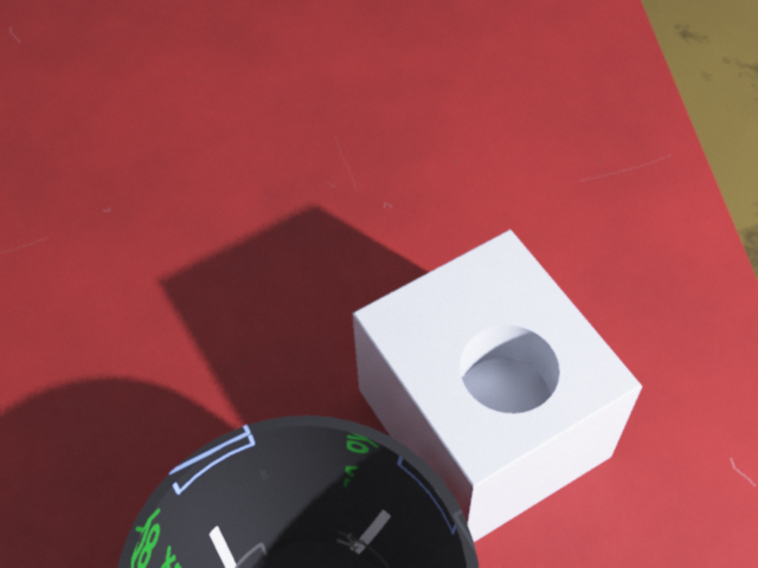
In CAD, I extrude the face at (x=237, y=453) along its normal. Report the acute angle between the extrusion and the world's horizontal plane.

12 degrees

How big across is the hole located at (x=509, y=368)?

2.8 centimetres

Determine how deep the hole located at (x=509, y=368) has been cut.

2.0 centimetres

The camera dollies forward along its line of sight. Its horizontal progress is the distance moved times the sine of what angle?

32 degrees

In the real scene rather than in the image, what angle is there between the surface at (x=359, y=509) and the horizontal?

63 degrees

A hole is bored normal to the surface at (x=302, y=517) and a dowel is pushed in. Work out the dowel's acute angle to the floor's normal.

60 degrees

